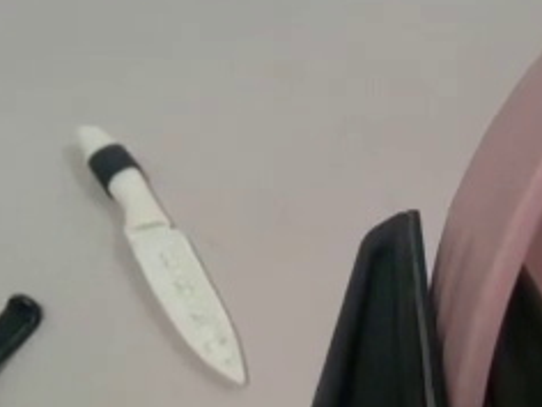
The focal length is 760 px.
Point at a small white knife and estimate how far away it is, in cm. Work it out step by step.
Position in the image: (161, 247)
Edges: (140, 267), (189, 241)
Size in the image = sqrt((189 - 140)^2 + (267 - 241)^2) = 55 px
True size ≈ 2.9 cm
Depth = focal length * true size / size in the image = 760 * 2.9 / 55 = 40.1 cm
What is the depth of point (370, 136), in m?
0.50
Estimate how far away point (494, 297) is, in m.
0.09
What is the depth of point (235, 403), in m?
0.36
